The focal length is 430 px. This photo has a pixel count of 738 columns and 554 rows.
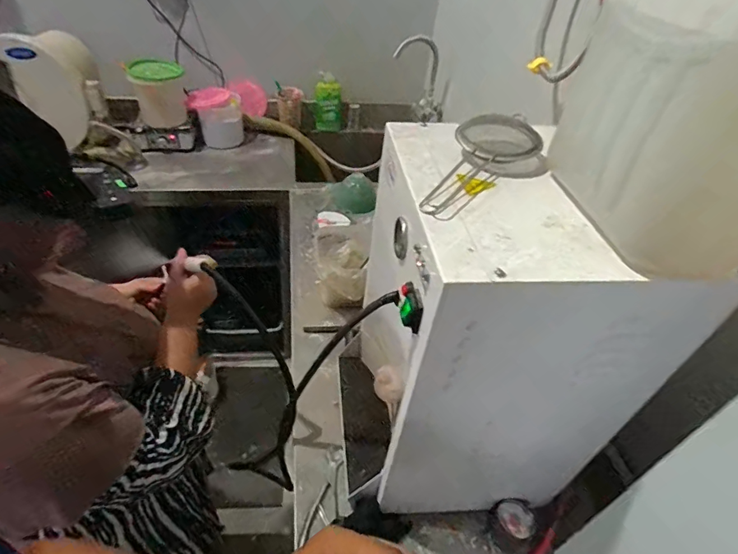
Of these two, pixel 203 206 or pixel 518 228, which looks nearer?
pixel 518 228

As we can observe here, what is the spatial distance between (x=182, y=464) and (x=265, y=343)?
1206mm

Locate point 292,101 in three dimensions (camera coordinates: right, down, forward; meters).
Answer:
(-0.281, -0.642, 1.564)

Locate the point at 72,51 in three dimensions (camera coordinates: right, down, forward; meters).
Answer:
(-0.885, -0.673, 1.227)

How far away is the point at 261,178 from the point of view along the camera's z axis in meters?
1.403

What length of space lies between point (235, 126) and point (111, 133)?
0.398m

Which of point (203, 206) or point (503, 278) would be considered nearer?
point (503, 278)

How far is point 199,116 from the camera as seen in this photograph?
1.419m

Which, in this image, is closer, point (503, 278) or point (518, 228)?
point (503, 278)

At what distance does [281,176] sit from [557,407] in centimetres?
115.8

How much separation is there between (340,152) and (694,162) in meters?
1.502

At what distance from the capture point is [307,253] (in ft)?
3.605

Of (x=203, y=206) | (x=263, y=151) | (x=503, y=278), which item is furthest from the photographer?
(x=263, y=151)

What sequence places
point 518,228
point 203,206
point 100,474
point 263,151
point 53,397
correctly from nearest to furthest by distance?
point 518,228
point 53,397
point 100,474
point 203,206
point 263,151

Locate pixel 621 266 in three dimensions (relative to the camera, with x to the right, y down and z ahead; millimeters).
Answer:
(219, -10, 394)

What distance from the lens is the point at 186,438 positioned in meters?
0.632

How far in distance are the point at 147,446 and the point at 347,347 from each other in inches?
15.20

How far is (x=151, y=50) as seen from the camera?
1.292m

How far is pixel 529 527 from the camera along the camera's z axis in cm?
65.9

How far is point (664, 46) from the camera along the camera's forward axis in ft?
1.081

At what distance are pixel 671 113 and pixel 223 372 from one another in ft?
5.432

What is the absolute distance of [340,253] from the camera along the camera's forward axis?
39.55 inches

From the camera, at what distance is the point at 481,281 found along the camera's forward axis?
0.363 m
